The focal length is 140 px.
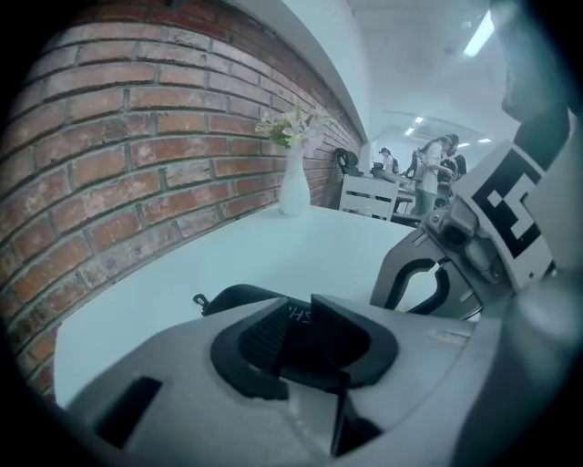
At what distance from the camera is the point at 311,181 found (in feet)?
2.632

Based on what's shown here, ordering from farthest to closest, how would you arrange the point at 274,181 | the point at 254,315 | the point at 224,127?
the point at 274,181 > the point at 224,127 > the point at 254,315

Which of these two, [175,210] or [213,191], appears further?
[213,191]

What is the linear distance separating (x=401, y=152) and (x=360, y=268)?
353.5 cm

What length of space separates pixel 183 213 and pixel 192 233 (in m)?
0.054

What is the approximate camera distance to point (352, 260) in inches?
9.97

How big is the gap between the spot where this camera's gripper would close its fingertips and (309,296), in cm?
8.4

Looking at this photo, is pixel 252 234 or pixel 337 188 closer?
pixel 252 234

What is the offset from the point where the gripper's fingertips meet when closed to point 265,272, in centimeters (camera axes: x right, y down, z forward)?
(-5.9, 1.5, 11.5)

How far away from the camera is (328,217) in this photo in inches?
16.95

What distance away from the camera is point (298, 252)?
0.275 metres

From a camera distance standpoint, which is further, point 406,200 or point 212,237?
point 406,200

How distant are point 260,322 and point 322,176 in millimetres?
970

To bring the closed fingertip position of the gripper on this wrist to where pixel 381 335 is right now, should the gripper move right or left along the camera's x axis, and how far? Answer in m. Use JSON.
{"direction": "right", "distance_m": 0.034}

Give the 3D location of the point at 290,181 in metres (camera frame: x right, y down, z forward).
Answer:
(-0.017, -0.150, 0.392)

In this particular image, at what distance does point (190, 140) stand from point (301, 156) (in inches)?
11.39

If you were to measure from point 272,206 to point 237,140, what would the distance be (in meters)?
0.263

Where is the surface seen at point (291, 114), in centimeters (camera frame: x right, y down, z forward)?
(-1.0, -29.2, 28.1)

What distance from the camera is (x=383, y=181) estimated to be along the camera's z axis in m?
0.757

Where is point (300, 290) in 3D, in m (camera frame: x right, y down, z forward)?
(0.006, 0.087, 0.194)

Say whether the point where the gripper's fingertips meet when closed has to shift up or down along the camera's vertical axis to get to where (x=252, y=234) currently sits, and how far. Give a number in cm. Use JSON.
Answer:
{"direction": "up", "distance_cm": 4.6}

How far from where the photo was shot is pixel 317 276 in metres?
0.218

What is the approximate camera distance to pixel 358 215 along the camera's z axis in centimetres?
45.3

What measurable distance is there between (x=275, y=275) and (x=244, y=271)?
0.181 feet

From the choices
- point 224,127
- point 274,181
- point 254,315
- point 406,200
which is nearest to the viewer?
point 254,315

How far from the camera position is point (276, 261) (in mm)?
250

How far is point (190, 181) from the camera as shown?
0.262m
